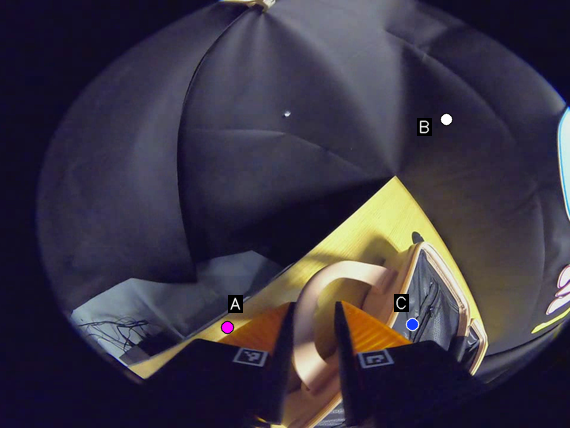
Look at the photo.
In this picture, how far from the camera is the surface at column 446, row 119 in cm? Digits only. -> 18.6
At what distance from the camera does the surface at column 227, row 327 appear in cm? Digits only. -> 13.5
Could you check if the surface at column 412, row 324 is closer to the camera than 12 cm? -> nope
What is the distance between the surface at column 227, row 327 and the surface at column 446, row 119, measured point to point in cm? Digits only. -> 42.7
